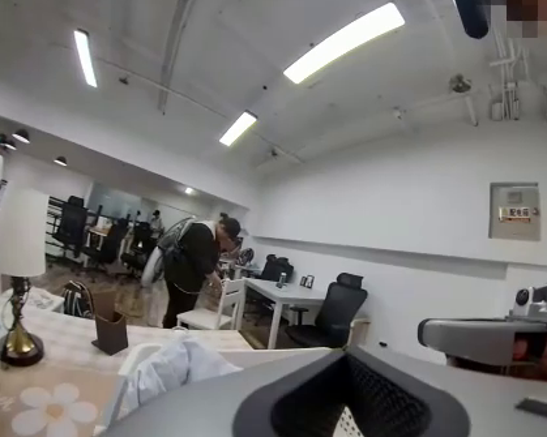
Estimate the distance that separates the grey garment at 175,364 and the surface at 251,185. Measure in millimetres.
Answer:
4796 mm.
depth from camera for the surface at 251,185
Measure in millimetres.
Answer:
4895 mm.
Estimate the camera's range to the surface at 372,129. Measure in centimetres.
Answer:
237.5 cm.
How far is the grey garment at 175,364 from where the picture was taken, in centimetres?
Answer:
21.2 cm.
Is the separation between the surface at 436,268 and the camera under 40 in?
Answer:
No.
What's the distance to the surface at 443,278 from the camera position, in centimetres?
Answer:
132.0 cm.
